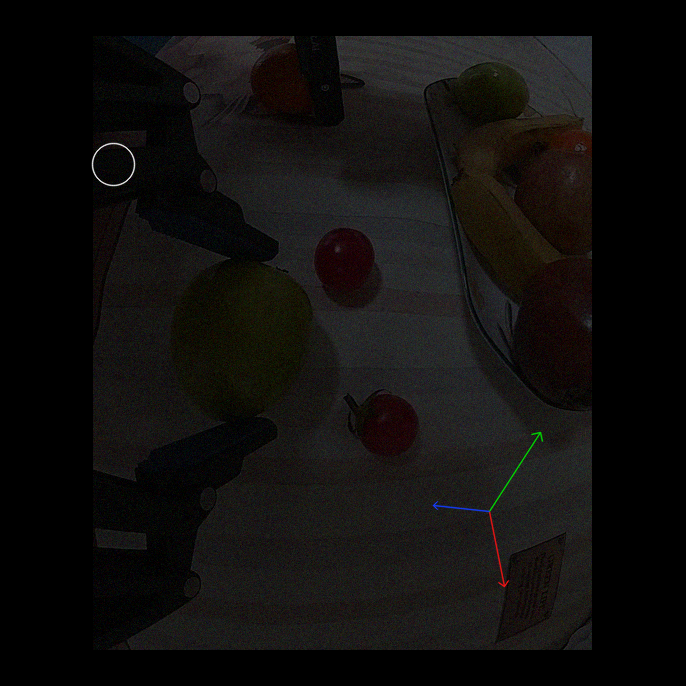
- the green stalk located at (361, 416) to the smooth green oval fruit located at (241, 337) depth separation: 34 millimetres
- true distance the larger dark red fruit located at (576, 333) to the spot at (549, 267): 34 millimetres
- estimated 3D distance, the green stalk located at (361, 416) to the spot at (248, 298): 66 millimetres
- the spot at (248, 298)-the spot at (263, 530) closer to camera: The spot at (248, 298)
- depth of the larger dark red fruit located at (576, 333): 95 millimetres
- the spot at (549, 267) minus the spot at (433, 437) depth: -34 millimetres
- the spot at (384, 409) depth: 129 millimetres
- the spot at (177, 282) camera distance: 147 millimetres
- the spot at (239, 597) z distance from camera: 115 millimetres
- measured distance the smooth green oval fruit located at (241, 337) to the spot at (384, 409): 65 millimetres
